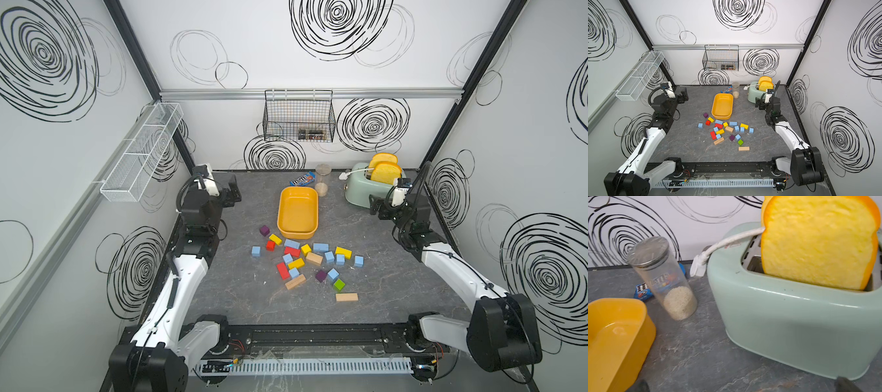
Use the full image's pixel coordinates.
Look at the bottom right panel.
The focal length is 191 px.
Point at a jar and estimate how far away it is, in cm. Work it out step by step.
Position in the image: (666, 283)
Edge pixels: (640, 241), (694, 311)
Size in the image = √((694 − 640)² + (311 − 241)²) = 88 px
Actual size ≈ 16.1 cm
Distance = focal length × actual size ÷ size in the image = 191 × 16.1 ÷ 88 = 34.9 cm
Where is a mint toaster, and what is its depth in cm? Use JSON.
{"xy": [799, 327], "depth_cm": 21.5}
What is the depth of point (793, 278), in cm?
21.6
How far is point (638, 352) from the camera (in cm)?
32.7
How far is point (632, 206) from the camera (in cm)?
48.4
